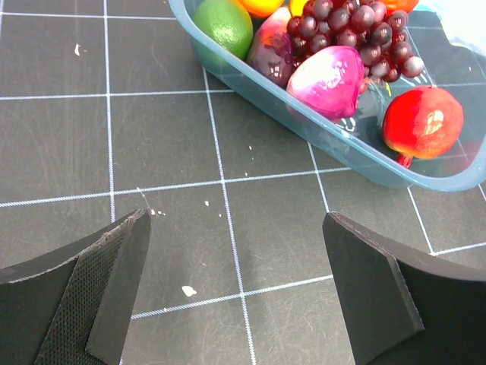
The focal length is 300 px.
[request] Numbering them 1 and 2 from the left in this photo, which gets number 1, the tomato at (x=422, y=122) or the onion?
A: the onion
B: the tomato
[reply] A
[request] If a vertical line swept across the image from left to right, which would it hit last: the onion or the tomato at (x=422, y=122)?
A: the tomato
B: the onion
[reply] A
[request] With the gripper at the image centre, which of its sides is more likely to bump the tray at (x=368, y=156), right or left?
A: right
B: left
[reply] A
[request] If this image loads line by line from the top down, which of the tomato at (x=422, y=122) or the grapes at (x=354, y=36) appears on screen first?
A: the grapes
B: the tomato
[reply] A
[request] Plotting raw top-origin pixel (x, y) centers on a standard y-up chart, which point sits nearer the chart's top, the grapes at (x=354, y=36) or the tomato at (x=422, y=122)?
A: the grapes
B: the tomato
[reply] B
